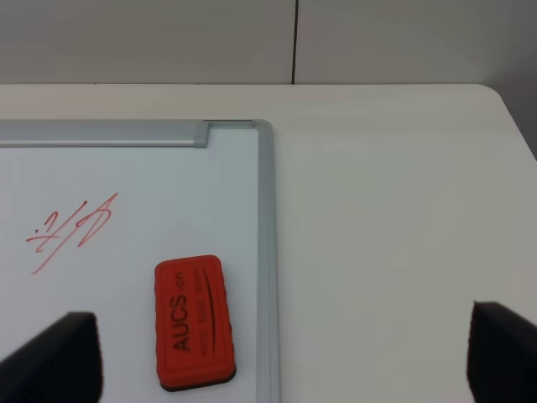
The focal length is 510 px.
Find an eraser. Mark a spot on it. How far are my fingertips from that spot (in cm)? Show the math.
Where the fingertips would meet: at (281, 329), depth ≈ 12.0 cm
Eraser: at (194, 322), depth ≈ 37.9 cm
Forward = object depth - fingertip depth = 37.9 - 12.0 = 25.9 cm
Right of the fingertips ≈ -5.9 cm
Down from the fingertips ≈ 5.9 cm
Total distance = √(forward² + right² + down²) = √(25.9² + (-5.9)² + 5.9²) = 27.2 cm
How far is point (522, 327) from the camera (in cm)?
10.1
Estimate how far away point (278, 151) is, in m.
0.556
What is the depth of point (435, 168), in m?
0.542
